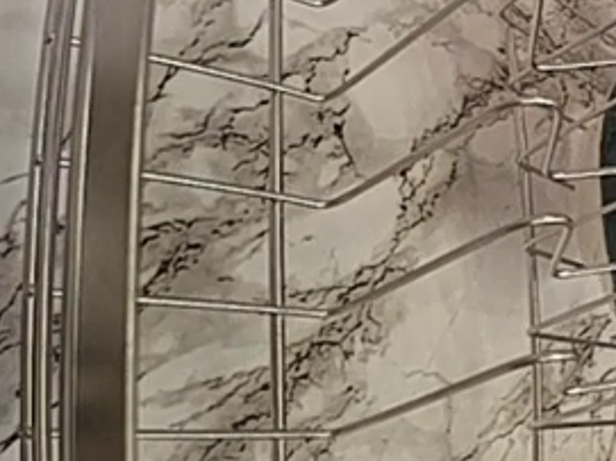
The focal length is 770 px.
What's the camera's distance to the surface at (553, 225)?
Approx. 322 mm
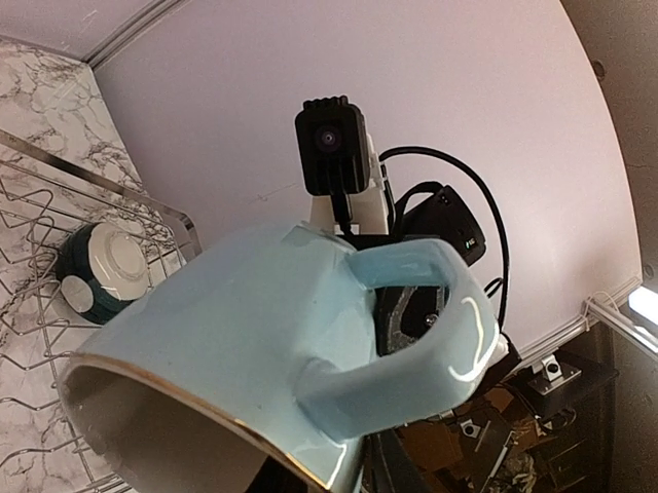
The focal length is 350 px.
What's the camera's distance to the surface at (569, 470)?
Approx. 2895 mm
